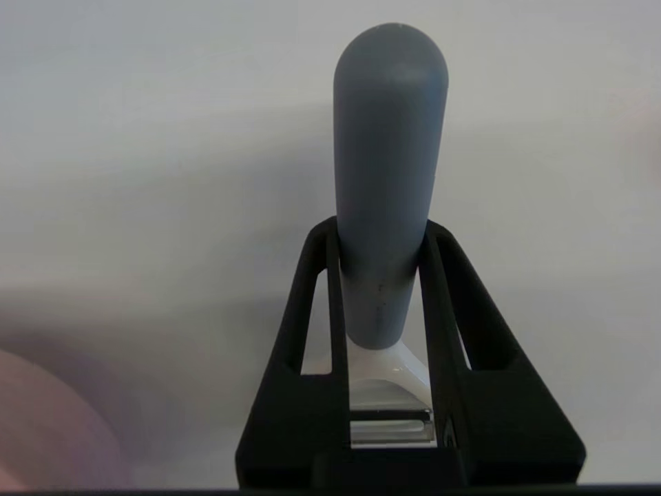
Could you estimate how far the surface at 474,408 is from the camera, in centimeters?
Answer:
6.9 centimeters
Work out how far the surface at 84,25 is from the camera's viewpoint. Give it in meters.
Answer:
0.143 meters
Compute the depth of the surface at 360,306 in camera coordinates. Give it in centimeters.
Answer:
12.4 centimeters
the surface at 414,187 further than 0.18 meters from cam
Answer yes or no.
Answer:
No
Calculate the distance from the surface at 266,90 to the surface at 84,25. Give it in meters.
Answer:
0.060 meters
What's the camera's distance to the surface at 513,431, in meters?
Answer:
0.065 meters
